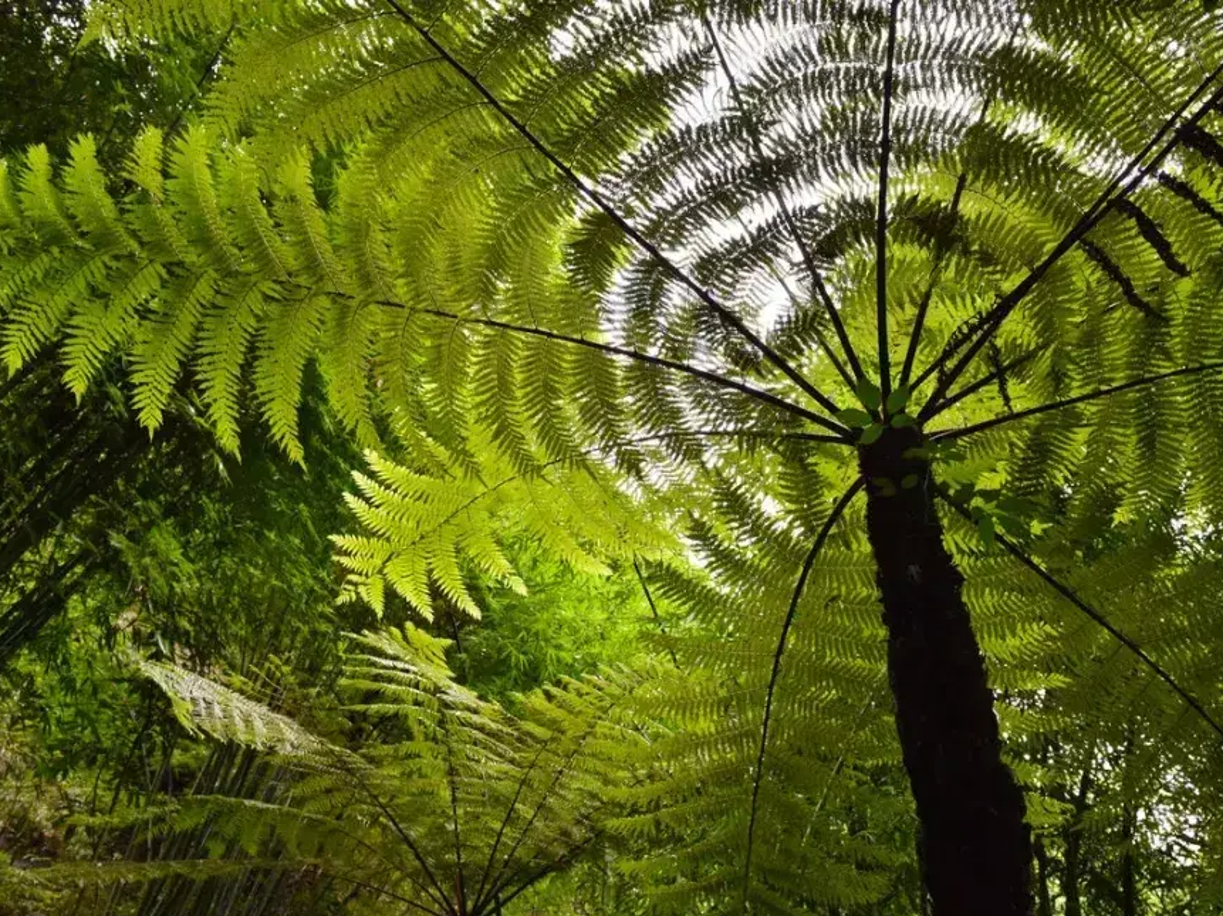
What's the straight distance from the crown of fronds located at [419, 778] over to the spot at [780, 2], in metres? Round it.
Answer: 3.56
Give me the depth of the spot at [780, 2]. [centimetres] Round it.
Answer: 267
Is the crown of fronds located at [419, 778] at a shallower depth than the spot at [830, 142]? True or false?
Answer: false
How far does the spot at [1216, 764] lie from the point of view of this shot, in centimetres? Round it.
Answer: 294
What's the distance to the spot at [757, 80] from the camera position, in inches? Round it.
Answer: 109
